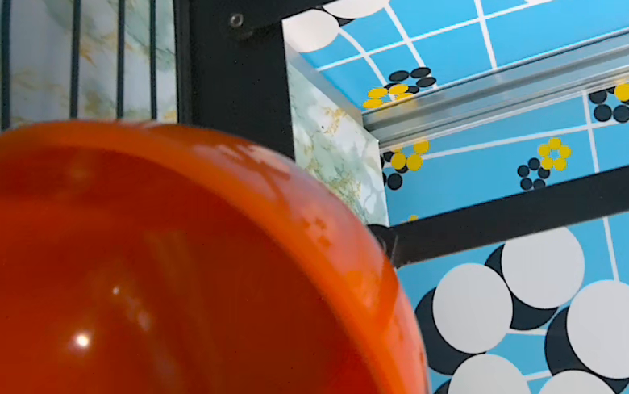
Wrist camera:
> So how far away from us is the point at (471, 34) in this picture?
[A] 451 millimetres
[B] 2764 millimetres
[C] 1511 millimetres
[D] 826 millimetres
A
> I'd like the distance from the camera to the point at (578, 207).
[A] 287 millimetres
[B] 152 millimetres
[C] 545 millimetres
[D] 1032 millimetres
B
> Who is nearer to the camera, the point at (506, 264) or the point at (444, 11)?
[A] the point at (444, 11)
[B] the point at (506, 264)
A
